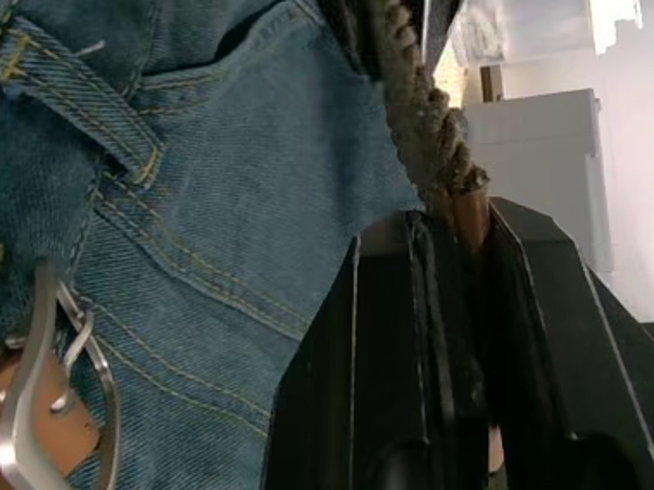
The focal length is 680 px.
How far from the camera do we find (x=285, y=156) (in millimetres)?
276

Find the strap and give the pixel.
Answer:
(423, 118)

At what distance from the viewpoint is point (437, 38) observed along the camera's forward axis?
12.2 centimetres

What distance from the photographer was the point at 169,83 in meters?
0.195

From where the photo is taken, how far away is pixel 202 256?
21.8cm

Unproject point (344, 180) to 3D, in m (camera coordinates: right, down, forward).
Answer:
(0.008, -0.029, 0.308)

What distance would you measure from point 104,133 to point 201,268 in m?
0.063

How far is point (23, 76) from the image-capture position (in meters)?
0.142

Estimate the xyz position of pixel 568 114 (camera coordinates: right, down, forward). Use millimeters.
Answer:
(215, -116, 585)

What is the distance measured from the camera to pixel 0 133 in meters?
0.140

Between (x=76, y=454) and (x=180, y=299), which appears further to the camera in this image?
(x=180, y=299)

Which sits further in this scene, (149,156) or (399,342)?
(149,156)

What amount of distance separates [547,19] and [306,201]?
0.400 meters

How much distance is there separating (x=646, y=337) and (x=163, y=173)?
0.160 metres

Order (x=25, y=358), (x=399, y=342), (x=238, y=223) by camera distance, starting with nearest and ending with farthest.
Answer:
(x=399, y=342), (x=25, y=358), (x=238, y=223)

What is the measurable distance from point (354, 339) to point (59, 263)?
0.108 m

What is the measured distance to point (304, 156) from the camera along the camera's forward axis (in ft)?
0.956

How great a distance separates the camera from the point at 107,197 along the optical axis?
175 mm
